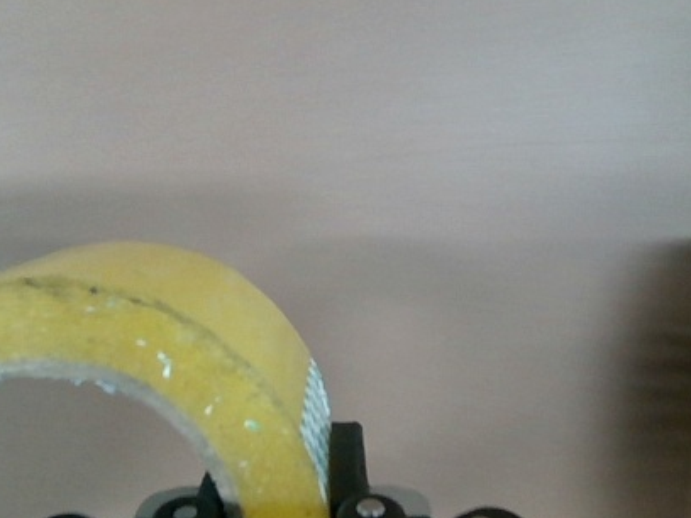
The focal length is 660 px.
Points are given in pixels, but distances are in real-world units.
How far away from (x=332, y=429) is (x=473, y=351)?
12.2 cm

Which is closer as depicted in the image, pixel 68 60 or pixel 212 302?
pixel 212 302

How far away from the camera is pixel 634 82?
25.2 centimetres

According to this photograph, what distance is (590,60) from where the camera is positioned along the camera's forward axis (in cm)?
25.0

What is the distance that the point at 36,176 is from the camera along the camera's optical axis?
242 mm

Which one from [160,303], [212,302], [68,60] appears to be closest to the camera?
[160,303]

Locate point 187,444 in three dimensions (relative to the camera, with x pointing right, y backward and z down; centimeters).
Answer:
(-6.3, -26.3, 7.3)

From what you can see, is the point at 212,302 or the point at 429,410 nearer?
the point at 212,302

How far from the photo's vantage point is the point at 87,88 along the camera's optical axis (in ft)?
0.781

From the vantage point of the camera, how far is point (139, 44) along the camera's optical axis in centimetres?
23.7

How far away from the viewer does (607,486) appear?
0.911 ft

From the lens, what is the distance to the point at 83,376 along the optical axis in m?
0.109

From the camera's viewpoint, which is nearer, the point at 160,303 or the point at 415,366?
the point at 160,303

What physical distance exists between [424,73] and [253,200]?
0.081 m

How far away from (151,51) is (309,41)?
59mm

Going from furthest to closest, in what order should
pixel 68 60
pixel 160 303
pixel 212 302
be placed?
pixel 68 60 → pixel 212 302 → pixel 160 303

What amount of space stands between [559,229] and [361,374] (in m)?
0.097

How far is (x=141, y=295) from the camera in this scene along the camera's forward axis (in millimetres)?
108

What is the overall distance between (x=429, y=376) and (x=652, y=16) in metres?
0.166

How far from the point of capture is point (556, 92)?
25.1 centimetres

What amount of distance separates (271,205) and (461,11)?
10.3 cm

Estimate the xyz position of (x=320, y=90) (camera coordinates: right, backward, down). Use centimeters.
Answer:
(-0.9, -24.5, -6.4)

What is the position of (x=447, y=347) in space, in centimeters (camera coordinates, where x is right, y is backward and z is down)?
(4.1, -26.5, 3.5)
